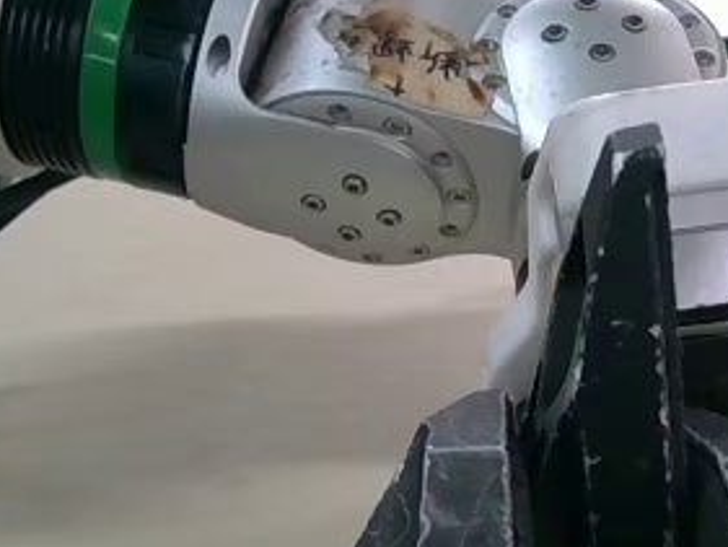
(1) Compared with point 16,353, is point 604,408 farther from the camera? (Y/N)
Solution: N
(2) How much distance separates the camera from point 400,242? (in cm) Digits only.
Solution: 22.9
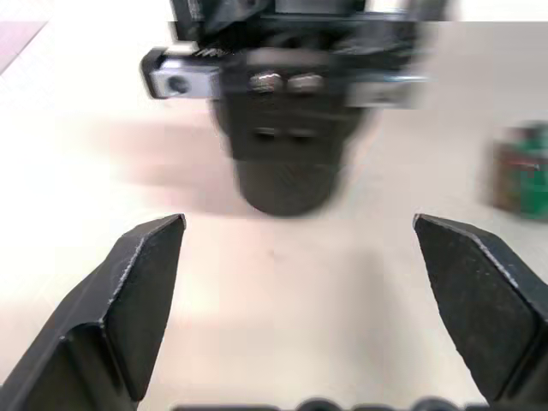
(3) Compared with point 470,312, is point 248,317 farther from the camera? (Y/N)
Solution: Y
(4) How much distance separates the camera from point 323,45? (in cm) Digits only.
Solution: 9.2
